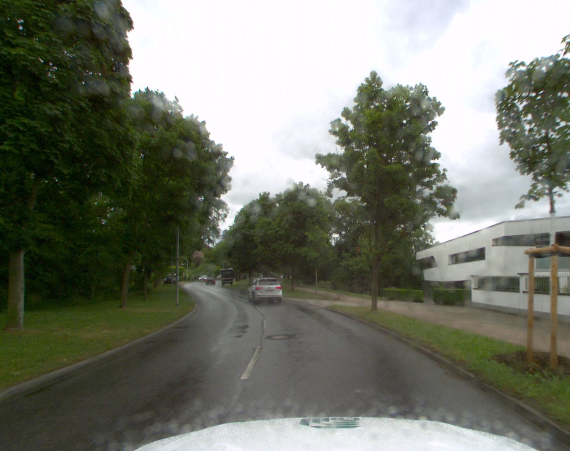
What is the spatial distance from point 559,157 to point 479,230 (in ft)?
99.2

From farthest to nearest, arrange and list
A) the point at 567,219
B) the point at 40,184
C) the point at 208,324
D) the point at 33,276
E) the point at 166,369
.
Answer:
the point at 567,219 > the point at 33,276 > the point at 208,324 > the point at 40,184 > the point at 166,369

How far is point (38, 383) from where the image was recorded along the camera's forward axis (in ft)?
19.5

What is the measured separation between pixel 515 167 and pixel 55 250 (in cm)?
1825

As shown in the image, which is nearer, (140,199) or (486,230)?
(140,199)

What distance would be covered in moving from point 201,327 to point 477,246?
2904 centimetres

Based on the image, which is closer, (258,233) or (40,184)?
(40,184)

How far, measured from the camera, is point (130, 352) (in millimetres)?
8440

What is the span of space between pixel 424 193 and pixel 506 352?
1169cm

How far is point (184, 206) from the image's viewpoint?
1936cm

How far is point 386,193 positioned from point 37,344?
1152 centimetres

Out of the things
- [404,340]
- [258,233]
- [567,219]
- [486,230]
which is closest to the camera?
[404,340]

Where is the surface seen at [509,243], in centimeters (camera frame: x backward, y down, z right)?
(-2694, 134, 1746)

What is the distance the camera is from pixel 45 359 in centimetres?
722

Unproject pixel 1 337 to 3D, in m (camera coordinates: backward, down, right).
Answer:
(-9.10, 2.62, -6.54)

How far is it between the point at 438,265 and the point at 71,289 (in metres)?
37.6

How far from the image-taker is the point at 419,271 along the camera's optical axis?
5852 cm

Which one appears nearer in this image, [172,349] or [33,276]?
[172,349]

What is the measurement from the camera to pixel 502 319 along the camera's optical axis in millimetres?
12861

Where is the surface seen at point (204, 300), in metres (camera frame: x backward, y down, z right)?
(-28.62, 5.73, -6.03)

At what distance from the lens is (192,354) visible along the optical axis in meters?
7.79

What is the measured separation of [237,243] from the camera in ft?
156

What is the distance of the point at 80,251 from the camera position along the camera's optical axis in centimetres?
2202
